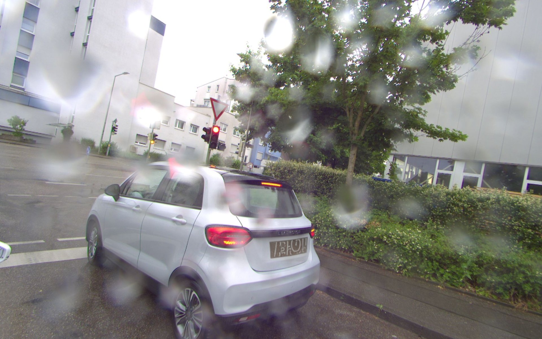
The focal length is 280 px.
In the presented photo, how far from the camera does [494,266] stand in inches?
187

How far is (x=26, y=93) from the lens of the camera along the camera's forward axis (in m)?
29.5

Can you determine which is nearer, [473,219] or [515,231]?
[515,231]

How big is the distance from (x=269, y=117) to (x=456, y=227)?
11651mm

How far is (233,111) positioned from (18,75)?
27.7 metres

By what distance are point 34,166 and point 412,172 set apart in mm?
23233

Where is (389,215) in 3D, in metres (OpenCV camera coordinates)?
(3.26, 1.03, 7.70)

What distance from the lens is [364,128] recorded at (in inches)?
331

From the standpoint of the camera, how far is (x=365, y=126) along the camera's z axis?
8.19 meters

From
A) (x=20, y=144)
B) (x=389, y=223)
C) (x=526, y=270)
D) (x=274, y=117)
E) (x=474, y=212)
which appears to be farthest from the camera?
(x=20, y=144)

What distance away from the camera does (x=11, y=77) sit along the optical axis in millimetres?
28407

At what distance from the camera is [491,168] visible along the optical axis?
44.6 ft

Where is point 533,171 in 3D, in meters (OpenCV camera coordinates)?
(11.78, -0.26, 12.54)

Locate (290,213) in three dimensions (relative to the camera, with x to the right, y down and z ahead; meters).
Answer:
(0.23, 0.42, 3.38)

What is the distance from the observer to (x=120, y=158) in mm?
30601

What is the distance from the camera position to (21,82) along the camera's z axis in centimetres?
2919

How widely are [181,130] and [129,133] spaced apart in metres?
7.71

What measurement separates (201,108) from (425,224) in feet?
143

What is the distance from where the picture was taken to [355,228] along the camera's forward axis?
255 inches

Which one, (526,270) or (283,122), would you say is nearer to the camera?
(526,270)

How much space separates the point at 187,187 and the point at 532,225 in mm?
6534

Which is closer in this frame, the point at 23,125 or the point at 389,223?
the point at 389,223

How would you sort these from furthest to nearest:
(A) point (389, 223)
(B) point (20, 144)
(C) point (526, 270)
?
(B) point (20, 144), (A) point (389, 223), (C) point (526, 270)
